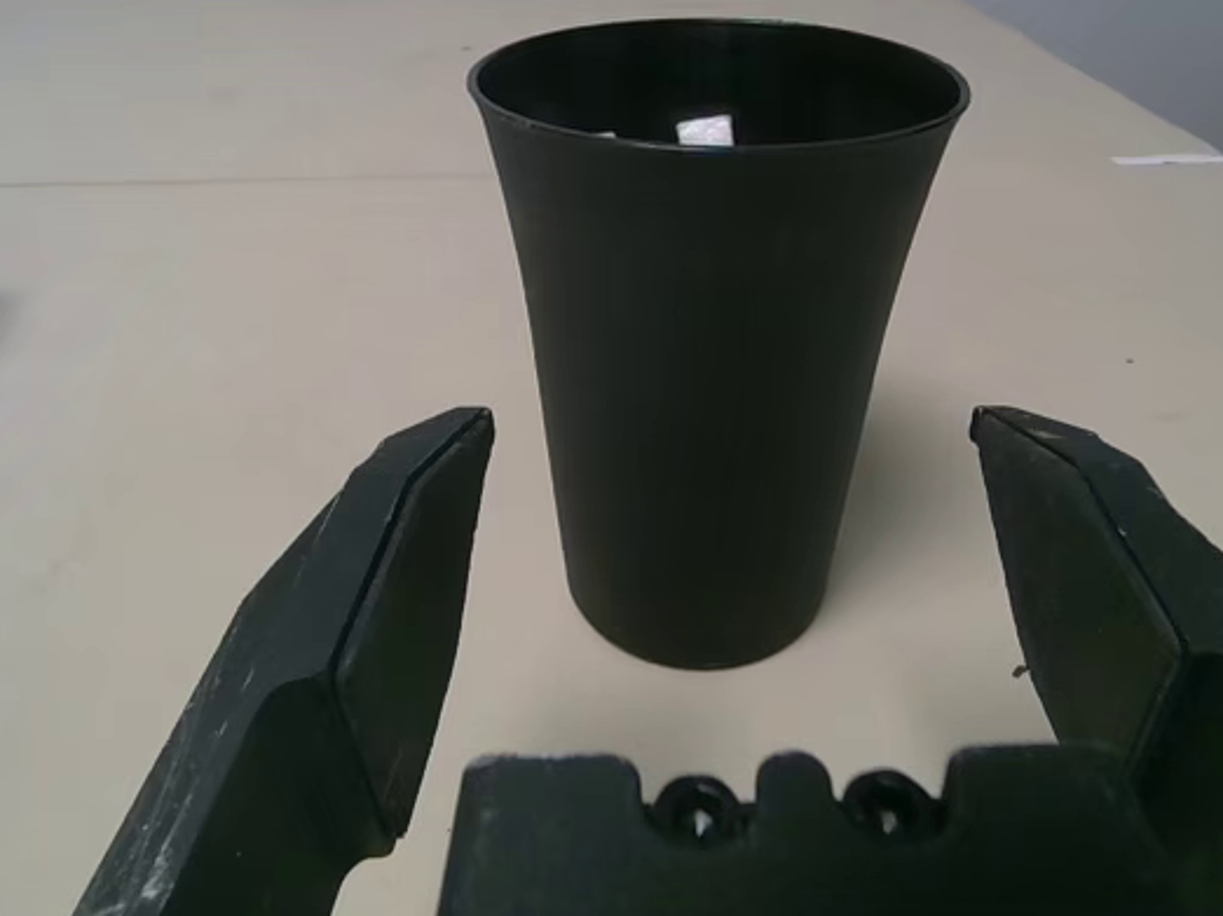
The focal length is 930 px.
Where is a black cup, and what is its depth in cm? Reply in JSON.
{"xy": [708, 282], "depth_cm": 14.2}
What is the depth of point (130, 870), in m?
0.062
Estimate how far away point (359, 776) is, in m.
0.082
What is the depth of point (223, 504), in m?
0.243
